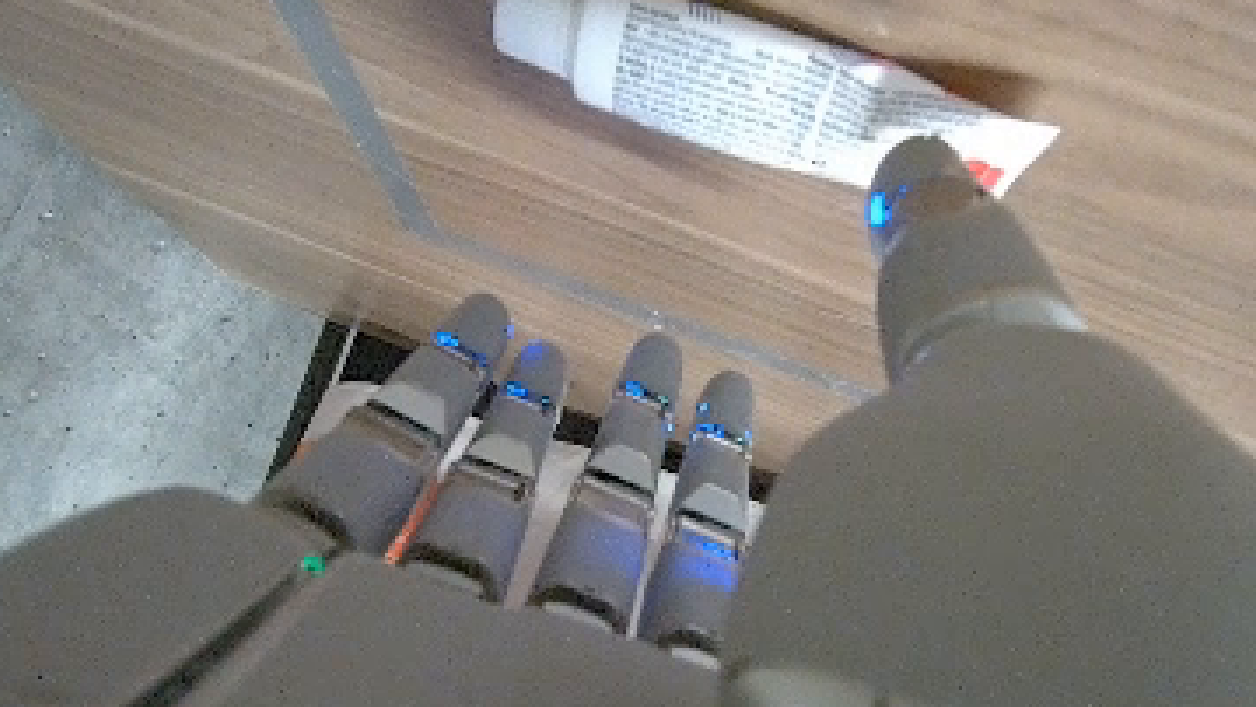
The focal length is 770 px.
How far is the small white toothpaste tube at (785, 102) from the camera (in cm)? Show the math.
Physical size ~ 11.8 cm
Endpoints: (494, 11), (1018, 175)
Size in pixels = sqrt((1018 - 494)**2 + (175 - 11)**2) = 549 px
Depth = focal length * physical size / size in pixels = 770 * 11.8 / 549 = 16.6 cm
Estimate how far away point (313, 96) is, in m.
0.28
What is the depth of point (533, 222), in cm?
30.6
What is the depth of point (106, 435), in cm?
54.0
